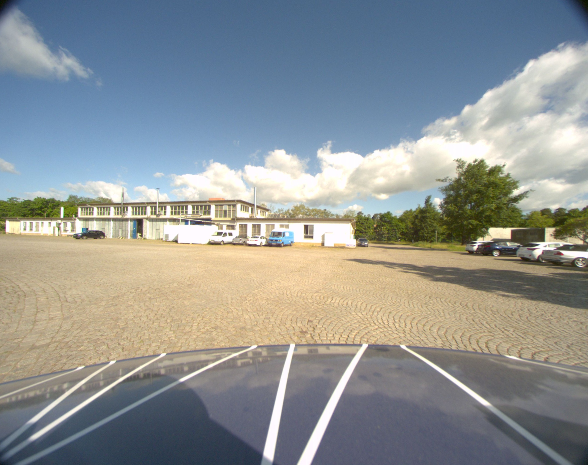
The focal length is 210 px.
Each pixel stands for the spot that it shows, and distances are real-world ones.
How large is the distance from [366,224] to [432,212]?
2296cm

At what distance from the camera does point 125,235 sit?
44307mm

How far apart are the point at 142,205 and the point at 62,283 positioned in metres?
43.4

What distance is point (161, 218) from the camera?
41.6m

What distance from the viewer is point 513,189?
25571 millimetres

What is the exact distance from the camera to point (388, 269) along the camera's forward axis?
12.8m

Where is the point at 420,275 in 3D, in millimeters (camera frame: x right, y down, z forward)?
(6308, 2188, 10734)

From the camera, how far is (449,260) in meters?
18.3

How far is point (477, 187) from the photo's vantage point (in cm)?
2643

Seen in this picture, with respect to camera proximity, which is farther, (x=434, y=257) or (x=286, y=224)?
(x=286, y=224)

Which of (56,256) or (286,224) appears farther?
(286,224)

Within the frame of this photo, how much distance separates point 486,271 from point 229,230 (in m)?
27.9

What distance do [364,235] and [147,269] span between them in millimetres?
74233

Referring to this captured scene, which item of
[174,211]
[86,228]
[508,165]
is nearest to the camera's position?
[508,165]

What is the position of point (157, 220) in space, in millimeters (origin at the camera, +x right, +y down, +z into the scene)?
(-26693, -2208, 41895)

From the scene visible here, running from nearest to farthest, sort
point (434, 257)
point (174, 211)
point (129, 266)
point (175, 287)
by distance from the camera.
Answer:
point (175, 287) < point (129, 266) < point (434, 257) < point (174, 211)

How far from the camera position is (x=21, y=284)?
6.67 metres

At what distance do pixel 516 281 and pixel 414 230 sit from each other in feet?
188

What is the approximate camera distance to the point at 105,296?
5.50 metres

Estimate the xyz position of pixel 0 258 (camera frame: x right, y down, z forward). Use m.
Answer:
(-16.64, 1.51, 12.07)

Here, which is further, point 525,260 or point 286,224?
point 286,224

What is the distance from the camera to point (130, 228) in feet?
144

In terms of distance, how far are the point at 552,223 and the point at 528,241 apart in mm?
35273
